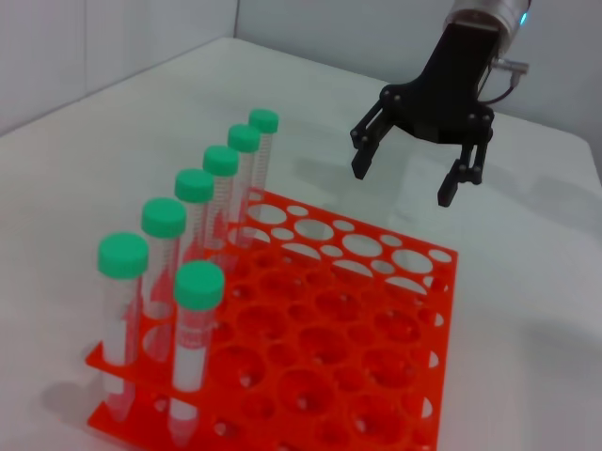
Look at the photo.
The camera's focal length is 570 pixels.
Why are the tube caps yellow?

The tube caps are actually green, not yellow.

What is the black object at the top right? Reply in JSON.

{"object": "robot gripper"}

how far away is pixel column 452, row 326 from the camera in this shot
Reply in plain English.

About 0.433 meters.

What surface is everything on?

A plain white surface

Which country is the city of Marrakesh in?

Morocco

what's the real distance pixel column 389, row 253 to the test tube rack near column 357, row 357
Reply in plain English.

Straight line: 0.102 meters.

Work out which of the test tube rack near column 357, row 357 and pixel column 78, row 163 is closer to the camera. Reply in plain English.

The test tube rack near column 357, row 357 is closer to the camera.

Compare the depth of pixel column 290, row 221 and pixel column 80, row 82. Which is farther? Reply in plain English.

Pixel column 80, row 82 lies farther out.

